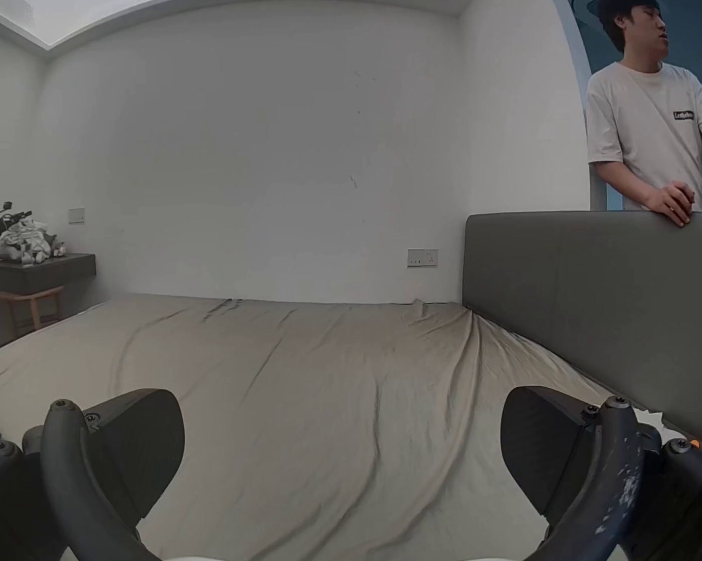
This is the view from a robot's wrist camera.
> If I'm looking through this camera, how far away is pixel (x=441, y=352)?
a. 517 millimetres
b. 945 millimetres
b. 945 millimetres
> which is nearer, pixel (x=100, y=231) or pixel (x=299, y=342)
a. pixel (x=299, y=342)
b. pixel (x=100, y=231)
a. pixel (x=299, y=342)
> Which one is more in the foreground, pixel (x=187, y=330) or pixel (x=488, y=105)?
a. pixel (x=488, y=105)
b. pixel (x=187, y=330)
b. pixel (x=187, y=330)
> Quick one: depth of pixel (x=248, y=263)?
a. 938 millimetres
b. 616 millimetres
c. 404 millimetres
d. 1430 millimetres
d. 1430 millimetres
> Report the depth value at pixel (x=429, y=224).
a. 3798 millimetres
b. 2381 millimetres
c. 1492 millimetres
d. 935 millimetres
c. 1492 millimetres
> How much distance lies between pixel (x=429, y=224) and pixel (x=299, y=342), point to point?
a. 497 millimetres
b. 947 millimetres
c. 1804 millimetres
b. 947 millimetres
